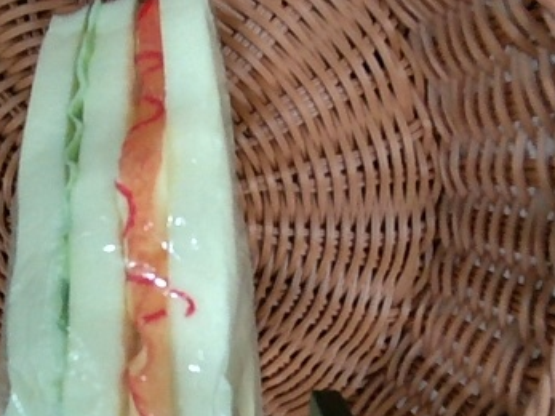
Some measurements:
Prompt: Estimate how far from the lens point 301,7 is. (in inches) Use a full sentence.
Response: The z-distance from the camera to point 301,7 is 7.2 inches.

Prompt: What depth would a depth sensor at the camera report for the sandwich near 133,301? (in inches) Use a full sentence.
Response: The z-distance from the camera to the sandwich near 133,301 is 4.8 inches.

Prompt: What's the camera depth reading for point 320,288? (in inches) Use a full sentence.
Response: The range from the camera to point 320,288 is 8.3 inches.

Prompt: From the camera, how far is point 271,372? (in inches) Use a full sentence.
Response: Point 271,372 is at a depth of 8.7 inches.

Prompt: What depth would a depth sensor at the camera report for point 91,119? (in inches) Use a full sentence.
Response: The camera is separated from point 91,119 by 5.4 inches.

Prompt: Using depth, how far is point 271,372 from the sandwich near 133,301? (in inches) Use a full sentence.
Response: The actual distance between point 271,372 and the sandwich near 133,301 is close to 4.3 inches.

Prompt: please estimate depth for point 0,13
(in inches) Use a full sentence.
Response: The picture puts point 0,13 at a depth of 7.2 inches.

